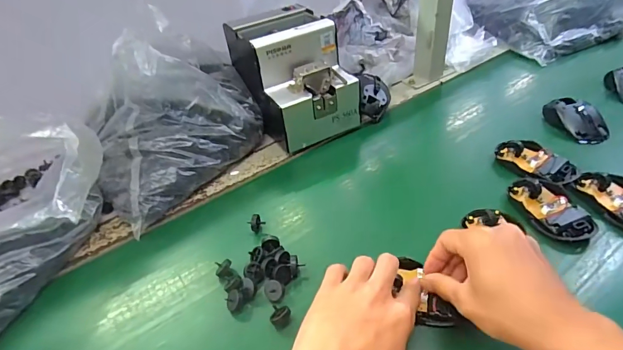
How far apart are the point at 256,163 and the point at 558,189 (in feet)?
1.24

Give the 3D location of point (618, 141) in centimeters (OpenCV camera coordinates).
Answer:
(41.4, -4.5, 51.0)

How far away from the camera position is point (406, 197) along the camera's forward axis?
0.59 metres

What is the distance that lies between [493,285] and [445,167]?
33.9 cm

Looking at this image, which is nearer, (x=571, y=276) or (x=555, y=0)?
(x=571, y=276)

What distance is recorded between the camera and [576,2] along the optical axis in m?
0.71

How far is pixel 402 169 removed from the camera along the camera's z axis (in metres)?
0.59

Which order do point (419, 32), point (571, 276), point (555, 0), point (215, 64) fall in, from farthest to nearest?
point (555, 0), point (419, 32), point (215, 64), point (571, 276)

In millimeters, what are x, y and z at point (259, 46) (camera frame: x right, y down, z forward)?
(-68, -169, 504)

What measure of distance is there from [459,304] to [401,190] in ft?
1.00

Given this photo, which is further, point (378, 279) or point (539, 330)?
point (378, 279)

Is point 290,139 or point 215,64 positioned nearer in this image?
point 290,139

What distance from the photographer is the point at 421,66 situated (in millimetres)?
659

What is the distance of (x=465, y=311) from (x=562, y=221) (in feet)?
0.62

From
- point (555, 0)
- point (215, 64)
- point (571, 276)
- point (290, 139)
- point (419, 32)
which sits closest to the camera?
point (571, 276)

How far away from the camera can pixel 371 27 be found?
70.4 cm

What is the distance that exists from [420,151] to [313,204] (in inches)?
7.45

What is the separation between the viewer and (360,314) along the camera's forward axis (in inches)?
10.67

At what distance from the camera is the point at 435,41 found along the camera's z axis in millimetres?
625

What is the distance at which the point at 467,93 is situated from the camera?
649 mm

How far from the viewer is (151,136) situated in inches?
19.70

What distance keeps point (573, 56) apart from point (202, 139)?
71.5cm

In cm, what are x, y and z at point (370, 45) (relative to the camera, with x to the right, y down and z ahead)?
(10.7, -23.6, 69.8)
